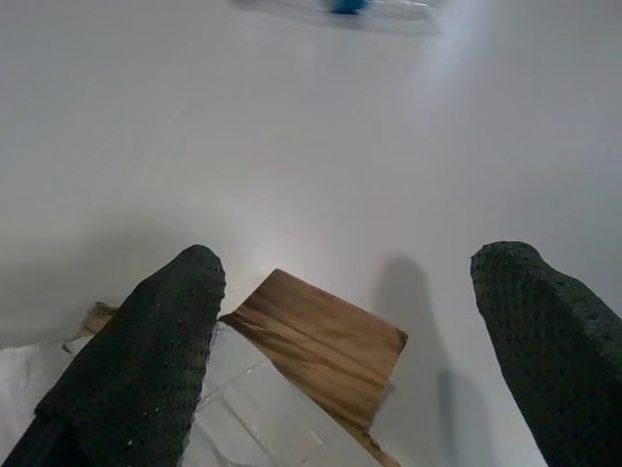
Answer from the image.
- How far from pixel (161, 285) is pixel (411, 407)?
(A) 0.276 m (B) 0.037 m (C) 0.072 m (D) 0.141 m
- C
- the depth at the flat brown cardboard scrap seen at (317, 341)?
(A) 0.040 m (B) 0.109 m (C) 0.066 m
- B
- Less than 0.05 m between the lens and pixel (29, 252)?
(A) No (B) Yes
- A
- Compared with pixel (161, 285), is pixel (248, 241) farther from the camera?
(A) Yes (B) No
- A
- Need depth of pixel (282, 429) from the camera.
(A) 0.087 m (B) 0.181 m
- A
- How far away does pixel (411, 407) sit from the point where this was shot?
(A) 0.422 m (B) 0.846 m (C) 0.105 m (D) 0.211 m
- C
